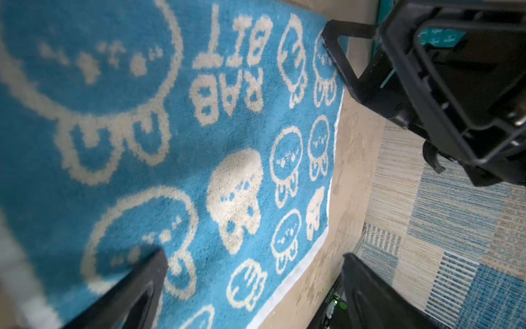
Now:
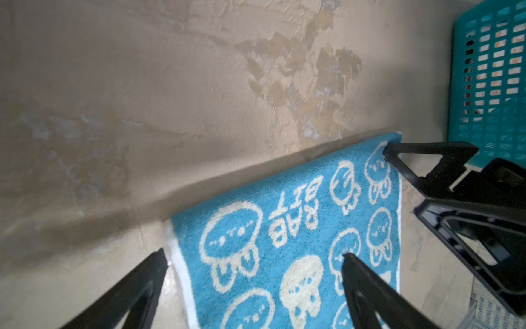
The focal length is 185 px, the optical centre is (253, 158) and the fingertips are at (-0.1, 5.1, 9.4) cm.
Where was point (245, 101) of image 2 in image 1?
out of view
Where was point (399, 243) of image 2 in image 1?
[333, 159]
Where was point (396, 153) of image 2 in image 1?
[338, 36]
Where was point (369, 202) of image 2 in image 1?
[314, 102]
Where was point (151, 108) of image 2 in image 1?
out of view
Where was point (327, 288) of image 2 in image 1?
[268, 198]
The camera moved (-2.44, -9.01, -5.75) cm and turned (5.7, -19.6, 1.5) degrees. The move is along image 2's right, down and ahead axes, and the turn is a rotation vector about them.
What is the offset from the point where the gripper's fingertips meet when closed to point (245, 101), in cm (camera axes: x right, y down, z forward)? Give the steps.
Same point in image 1: out of view, so can't triangulate
Depth by eye ≈ 13.3 cm
Right of the camera ≈ -0.5 cm
Down from the camera ≈ -3.9 cm
Offset = (right, down, depth) - fingertips = (-0.5, -3.9, 13.3) - (-0.1, 5.1, 9.4) = (-0.4, -9.0, 3.9) cm
Between the fingers? no
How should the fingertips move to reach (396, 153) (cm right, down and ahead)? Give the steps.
Same point in image 1: (338, 36)
Lens distortion: small
With the camera's turn undone = (338, 36) rotated by (-5.7, 19.6, -1.5) degrees = (419, 31)
Parallax in y = 31 - 153 = -122 px
Pixels from centre = 31 - 158 = -127 px
Depth = (focal length * move down - pixels from centre * move ahead) / parallax = (185 * (-9.01) - (-127) * (-5.75)) / (-122) = (-1666.85 - 730.25) / (-122) = -2397.1 / (-122) = 19.6 cm
Right of the camera ≈ 15.3 cm
Down from the camera ≈ -0.5 cm
Offset = (right, down, depth) - fingertips = (15.3, -0.5, 19.6) - (-0.1, 5.1, 9.4) = (15.4, -5.6, 10.2) cm
Between the fingers? no
